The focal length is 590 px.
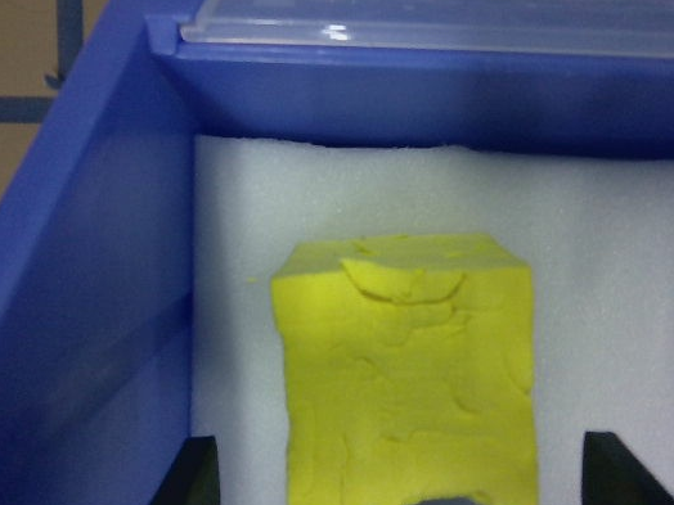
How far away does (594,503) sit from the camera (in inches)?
5.28

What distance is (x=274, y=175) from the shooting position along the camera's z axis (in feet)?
0.670

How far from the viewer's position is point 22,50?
0.221 m

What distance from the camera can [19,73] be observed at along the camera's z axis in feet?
0.732

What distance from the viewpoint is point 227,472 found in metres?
0.217

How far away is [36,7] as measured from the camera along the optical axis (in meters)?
0.219
